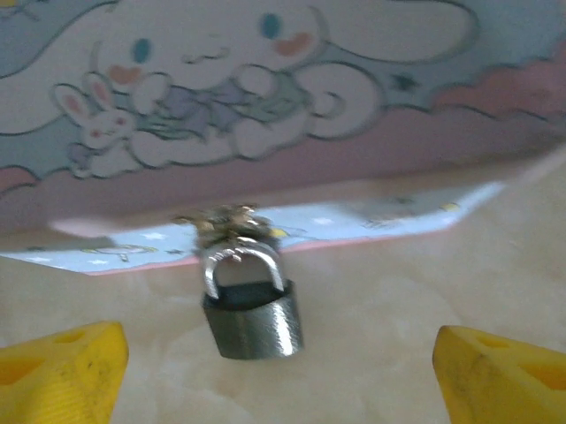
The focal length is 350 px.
Which side of the white rabbit at (101, 155) do I nudge, left or right, so it ends up farther from the middle of the image?
Right.
If the robot collected items in top-down order as shown in the photo, which of the white rabbit at (101, 155) or the padlock at (252, 317) would be collected later?
The padlock.
In the camera's view, would moving the gripper a little to the left bring it sideways nearer to the white rabbit at (101, 155)?
Yes.
For a loop over y counting down from height-1 in top-left-origin pixel coordinates, which is reached first, the white rabbit at (101, 155) or the padlock at (252, 317)?
The padlock.
